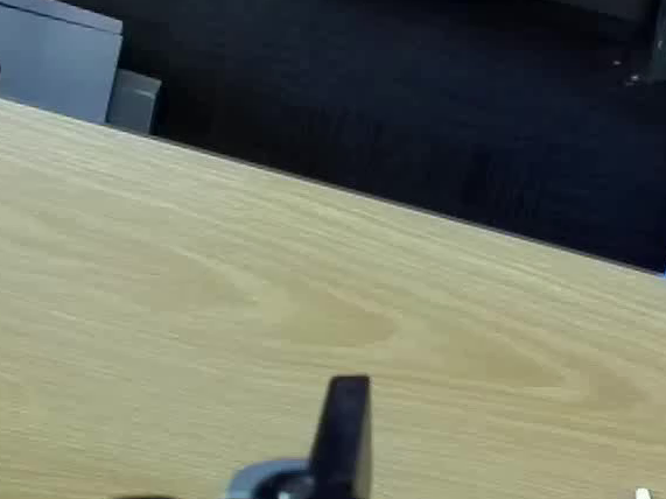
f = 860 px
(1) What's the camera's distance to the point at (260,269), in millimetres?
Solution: 621 mm
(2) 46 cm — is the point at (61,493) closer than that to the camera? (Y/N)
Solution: N
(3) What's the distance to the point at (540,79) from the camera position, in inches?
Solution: 52.3 in
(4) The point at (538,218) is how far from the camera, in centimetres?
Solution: 136.2 cm
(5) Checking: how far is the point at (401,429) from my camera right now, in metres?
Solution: 0.627 m
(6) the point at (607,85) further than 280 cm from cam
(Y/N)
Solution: N
